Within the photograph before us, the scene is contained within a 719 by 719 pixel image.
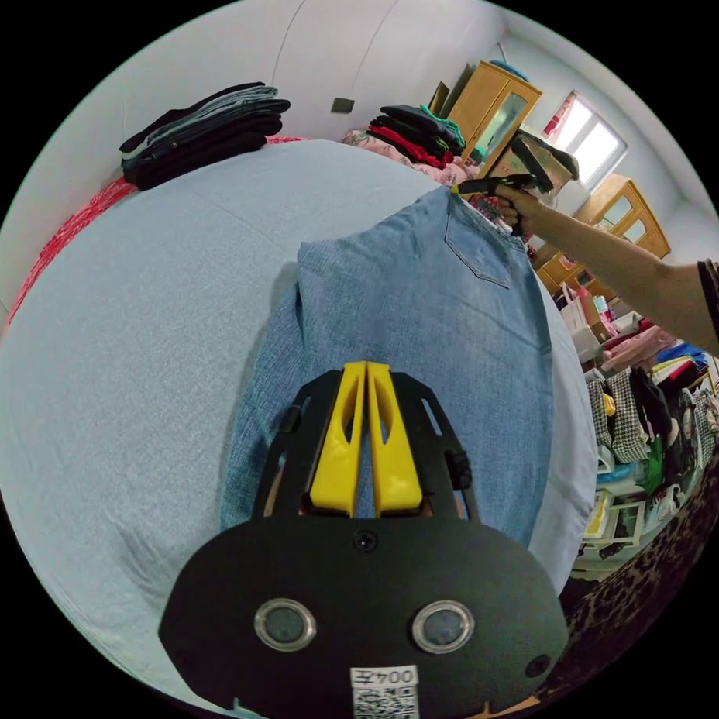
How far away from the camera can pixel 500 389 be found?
20.1 cm

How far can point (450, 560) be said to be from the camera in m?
0.04

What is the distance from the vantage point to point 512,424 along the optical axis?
19.1 centimetres

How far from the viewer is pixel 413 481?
63 millimetres

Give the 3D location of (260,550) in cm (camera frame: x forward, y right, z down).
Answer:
(4.0, -2.6, 4.9)

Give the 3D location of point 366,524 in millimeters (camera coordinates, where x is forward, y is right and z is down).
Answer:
(47, 2, 43)

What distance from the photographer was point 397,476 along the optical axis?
0.214 ft

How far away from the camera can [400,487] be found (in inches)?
2.44

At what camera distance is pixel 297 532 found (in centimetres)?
4.5

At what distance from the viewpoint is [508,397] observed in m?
0.20

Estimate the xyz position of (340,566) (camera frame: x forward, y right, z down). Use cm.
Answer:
(3.8, -0.5, 4.9)

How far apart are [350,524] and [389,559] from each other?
0.01m

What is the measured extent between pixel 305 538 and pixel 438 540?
34mm

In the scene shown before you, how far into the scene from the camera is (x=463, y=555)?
3.7cm
